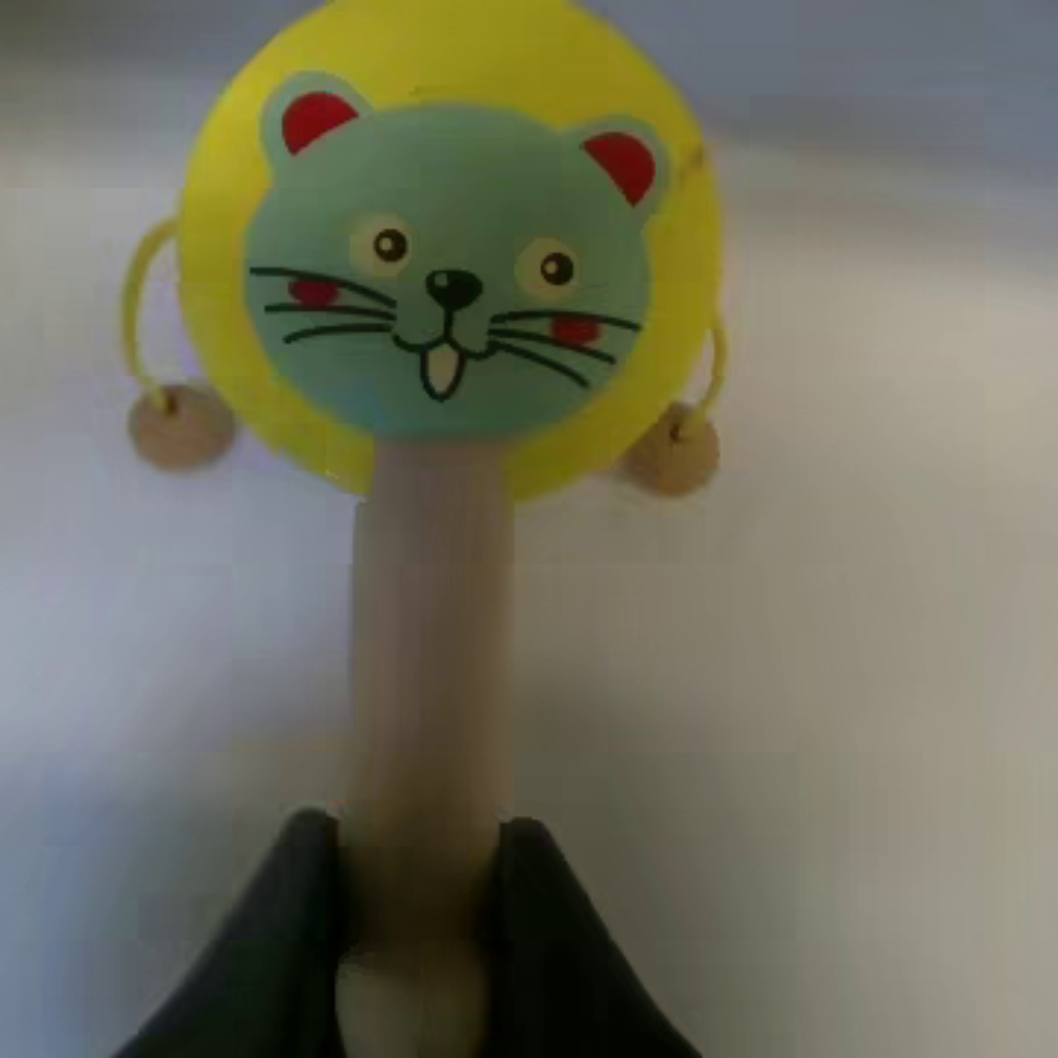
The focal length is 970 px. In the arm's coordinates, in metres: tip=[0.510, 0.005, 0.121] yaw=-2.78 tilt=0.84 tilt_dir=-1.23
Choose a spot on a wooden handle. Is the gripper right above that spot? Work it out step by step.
Wooden handle: pixel (427, 662)
Where the gripper would land: (418, 833)
Offset right in the picture ≈ 0.000 m
Offset up in the picture ≈ 0.015 m
Picture right, in the arm's axes = (cos(yaw), sin(yaw)) = (cos(-2.78), sin(-2.78)) = (-0.935, -0.354)
Picture up, in the arm's axes = (-sin(yaw), cos(yaw)) = (0.354, -0.935)
Move = offset right * picture right + offset up * picture up = 0.000 * (-0.935, -0.354) + 0.015 * (0.354, -0.935) = (0.005, -0.014) m
New position = tip + move = (0.510, 0.005) + (0.005, -0.014) = (0.515, -0.009) m
Length of the move = sqrt(0.005^2 + (-0.014)^2) = 0.015 m
Lined up (within 0.02 m)? 0.015 < 0.02, so yes
